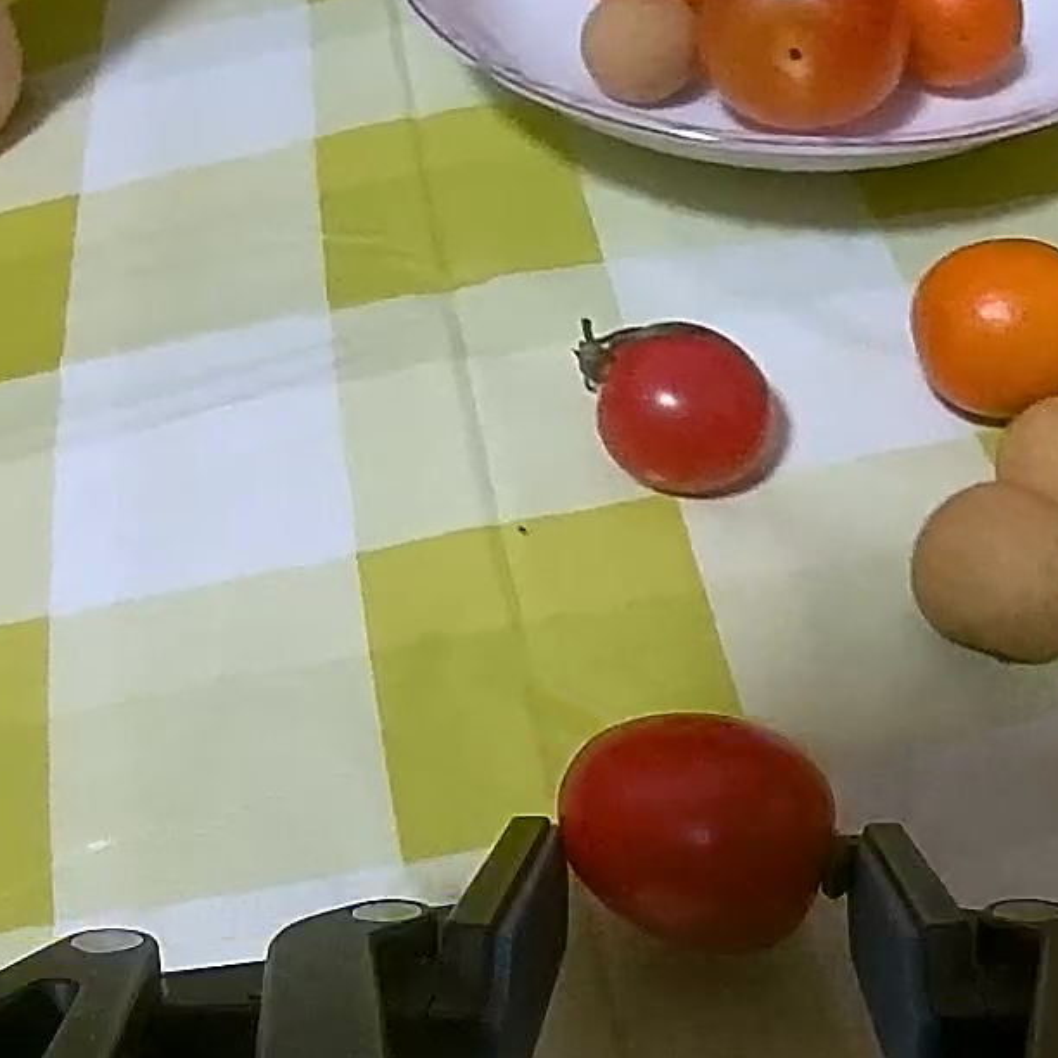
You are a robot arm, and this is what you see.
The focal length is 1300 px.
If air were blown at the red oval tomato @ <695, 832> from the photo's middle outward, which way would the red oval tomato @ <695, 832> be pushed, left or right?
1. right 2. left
1.
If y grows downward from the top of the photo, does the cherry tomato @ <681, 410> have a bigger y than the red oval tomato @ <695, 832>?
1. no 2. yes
1.
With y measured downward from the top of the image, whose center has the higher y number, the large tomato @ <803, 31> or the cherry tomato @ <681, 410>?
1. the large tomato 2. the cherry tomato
2.
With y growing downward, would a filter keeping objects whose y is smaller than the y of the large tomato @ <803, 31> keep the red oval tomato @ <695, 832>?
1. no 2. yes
1.
